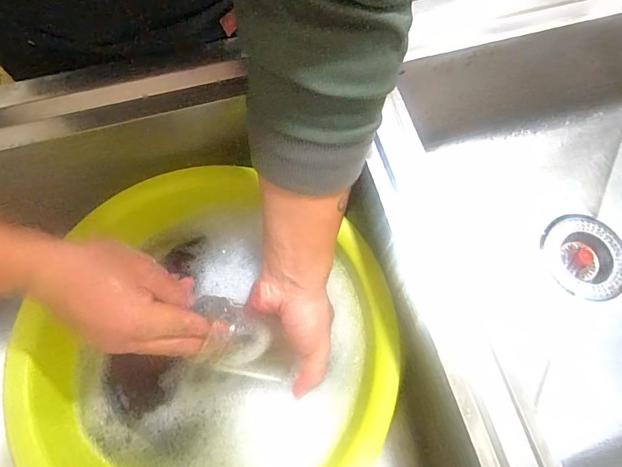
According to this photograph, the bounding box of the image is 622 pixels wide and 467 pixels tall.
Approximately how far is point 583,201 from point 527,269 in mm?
130

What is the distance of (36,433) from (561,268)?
0.620 meters

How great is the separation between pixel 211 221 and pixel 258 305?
0.428ft

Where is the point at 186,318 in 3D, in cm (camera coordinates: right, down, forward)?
(-10.4, 7.0, 35.4)

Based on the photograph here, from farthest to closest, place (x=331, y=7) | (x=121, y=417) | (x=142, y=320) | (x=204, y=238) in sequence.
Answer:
1. (x=204, y=238)
2. (x=121, y=417)
3. (x=142, y=320)
4. (x=331, y=7)

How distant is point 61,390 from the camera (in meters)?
0.415

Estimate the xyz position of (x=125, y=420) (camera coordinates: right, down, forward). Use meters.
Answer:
(-0.185, 0.185, 0.428)

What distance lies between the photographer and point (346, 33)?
234mm

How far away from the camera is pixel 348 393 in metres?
0.423

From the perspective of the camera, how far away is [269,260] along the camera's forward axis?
0.379 metres

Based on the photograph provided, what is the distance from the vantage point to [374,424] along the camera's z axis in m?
0.389

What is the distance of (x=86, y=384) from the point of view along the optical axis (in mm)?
431

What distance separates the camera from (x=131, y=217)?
460 mm

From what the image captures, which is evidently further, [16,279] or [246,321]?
[246,321]

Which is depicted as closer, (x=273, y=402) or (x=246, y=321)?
(x=246, y=321)

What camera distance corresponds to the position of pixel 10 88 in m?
0.380

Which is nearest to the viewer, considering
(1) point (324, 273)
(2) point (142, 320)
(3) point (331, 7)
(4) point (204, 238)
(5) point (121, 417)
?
(3) point (331, 7)

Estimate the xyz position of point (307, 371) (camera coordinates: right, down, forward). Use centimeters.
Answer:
(-0.4, 13.3, 41.4)

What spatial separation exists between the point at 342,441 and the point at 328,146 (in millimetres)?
277

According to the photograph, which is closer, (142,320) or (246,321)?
(142,320)

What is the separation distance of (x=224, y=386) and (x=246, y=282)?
0.108m

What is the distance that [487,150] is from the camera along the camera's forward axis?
613 mm

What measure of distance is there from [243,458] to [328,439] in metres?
0.085
